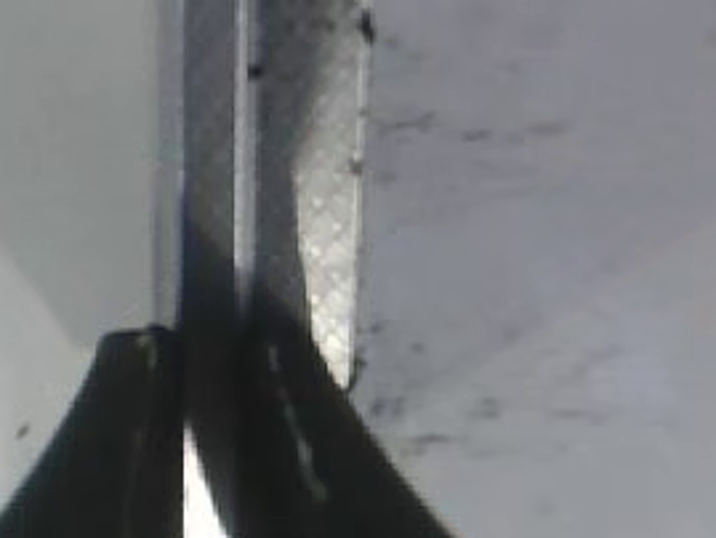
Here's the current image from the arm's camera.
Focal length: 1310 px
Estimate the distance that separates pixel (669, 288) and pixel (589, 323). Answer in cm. Approximately 0.8 cm.
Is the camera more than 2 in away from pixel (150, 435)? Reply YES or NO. YES.
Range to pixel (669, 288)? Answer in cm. Approximately 13.3 cm.
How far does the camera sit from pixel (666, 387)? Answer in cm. Approximately 13.9 cm.
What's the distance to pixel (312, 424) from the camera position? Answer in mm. Approximately 100 mm.
